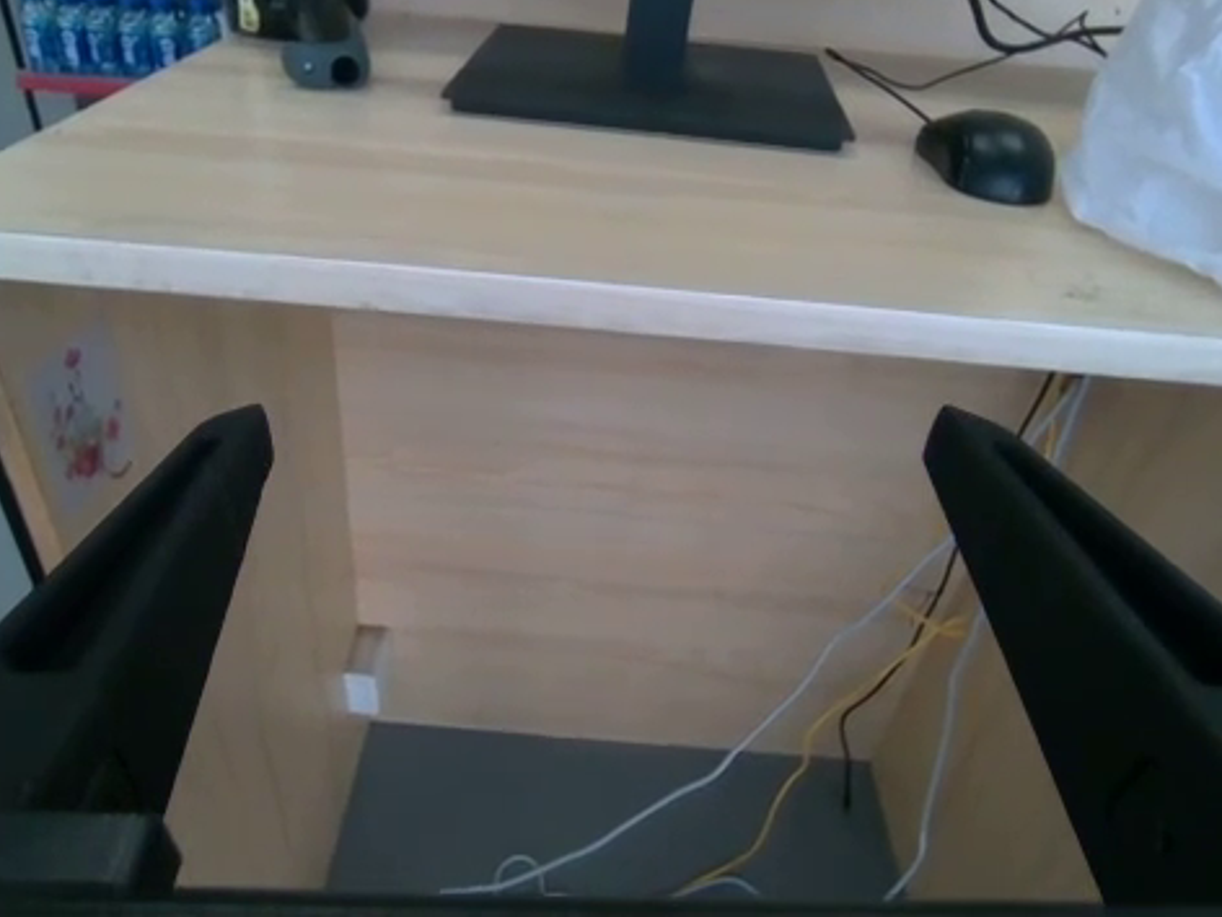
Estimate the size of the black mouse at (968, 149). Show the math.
Physical span ≈ 7.0 cm
Edge pixels: (920, 137), (1053, 170)
Span in pixels = √((1053 − 920)² + (170 − 137)²) = 137 px
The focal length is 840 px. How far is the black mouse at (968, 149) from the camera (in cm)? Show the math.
Distance from the camera = focal length × physical span ÷ span in pixels = 840 × 7.0 ÷ 137 = 42.9 cm
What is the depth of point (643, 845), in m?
1.089
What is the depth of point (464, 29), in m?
0.599
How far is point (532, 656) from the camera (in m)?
1.098
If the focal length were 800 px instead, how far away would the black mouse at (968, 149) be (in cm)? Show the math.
Distance from the camera = focal length × physical span ÷ span in pixels = 800 × 7.0 ÷ 137 = 40.9 cm
